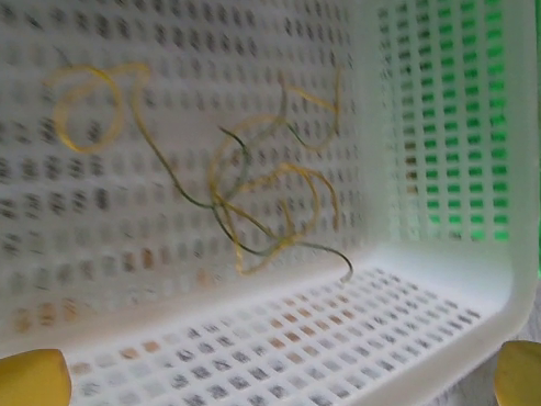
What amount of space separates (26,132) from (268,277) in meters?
0.15

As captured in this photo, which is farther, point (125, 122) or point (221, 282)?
point (221, 282)

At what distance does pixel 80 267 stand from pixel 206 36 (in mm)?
135

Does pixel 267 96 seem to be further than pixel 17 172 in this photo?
Yes

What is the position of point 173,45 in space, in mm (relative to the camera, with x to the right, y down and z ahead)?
(-49, -80, 220)

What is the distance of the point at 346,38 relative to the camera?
285 millimetres

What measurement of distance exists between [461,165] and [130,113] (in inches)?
7.19

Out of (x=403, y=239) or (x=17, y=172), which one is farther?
(x=403, y=239)

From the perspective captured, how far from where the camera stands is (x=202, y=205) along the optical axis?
0.758 feet

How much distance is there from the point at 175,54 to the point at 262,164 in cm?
7.7

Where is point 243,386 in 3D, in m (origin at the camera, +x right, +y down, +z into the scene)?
(-0.011, 0.072, 0.165)

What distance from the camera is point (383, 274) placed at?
279mm

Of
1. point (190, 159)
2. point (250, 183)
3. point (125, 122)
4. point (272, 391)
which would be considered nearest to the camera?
point (272, 391)

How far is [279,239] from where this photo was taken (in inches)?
10.56

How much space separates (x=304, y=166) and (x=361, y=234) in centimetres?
7.8

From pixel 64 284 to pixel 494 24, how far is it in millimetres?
257

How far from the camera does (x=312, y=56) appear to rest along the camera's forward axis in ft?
0.91

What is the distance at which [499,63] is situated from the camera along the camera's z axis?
0.23m

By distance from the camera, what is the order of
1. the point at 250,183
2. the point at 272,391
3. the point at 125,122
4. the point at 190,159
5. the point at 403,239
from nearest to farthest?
the point at 272,391, the point at 125,122, the point at 190,159, the point at 250,183, the point at 403,239

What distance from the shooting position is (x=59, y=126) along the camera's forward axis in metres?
0.19

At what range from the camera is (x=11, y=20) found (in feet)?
0.58

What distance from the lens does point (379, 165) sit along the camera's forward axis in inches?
11.03

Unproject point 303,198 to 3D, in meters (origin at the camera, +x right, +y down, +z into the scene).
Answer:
(0.021, -0.003, 0.277)
